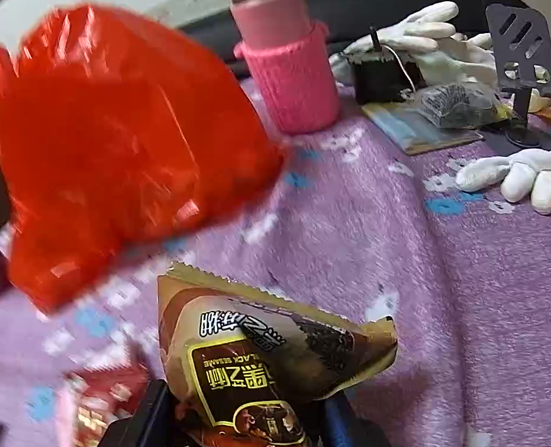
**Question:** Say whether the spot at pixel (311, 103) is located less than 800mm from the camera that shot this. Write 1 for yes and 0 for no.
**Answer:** 1

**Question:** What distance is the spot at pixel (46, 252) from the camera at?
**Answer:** 244mm

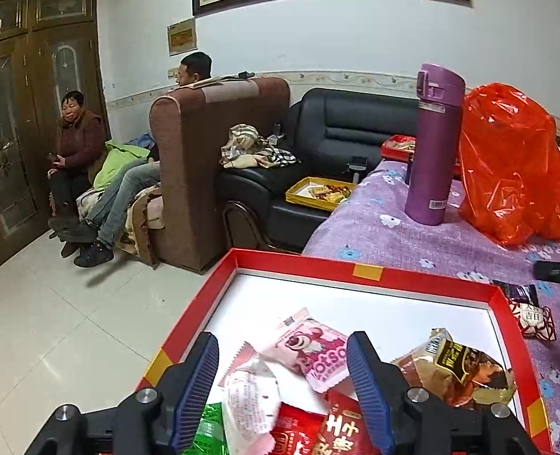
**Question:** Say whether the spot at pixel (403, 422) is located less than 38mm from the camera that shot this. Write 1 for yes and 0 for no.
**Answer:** 0

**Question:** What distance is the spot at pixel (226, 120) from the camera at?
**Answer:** 1341mm

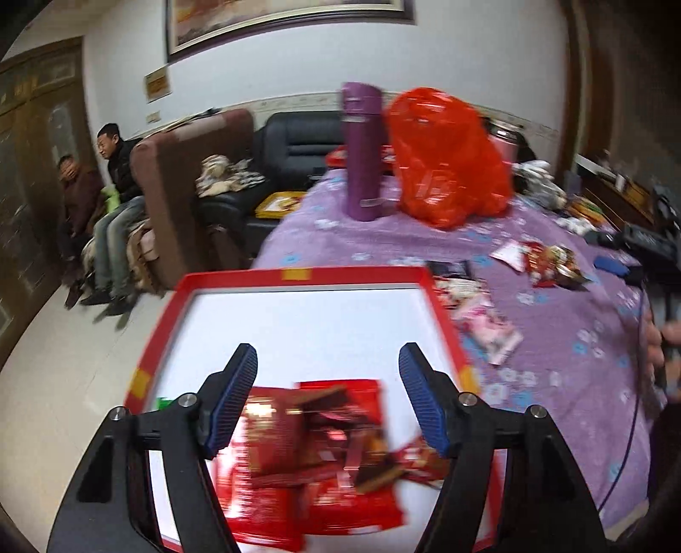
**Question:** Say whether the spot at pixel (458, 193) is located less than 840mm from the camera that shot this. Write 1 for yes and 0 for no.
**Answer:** 1

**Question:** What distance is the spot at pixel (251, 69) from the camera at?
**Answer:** 1394mm

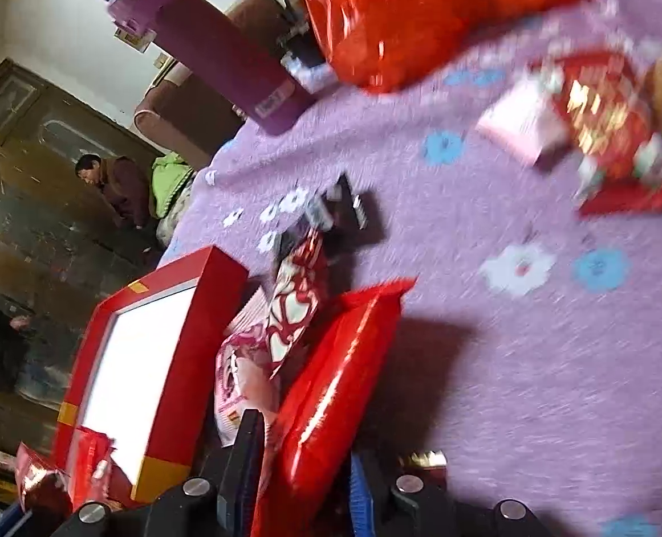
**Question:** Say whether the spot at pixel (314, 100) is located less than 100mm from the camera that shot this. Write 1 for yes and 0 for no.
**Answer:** 0

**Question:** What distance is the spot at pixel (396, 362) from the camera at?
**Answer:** 130mm

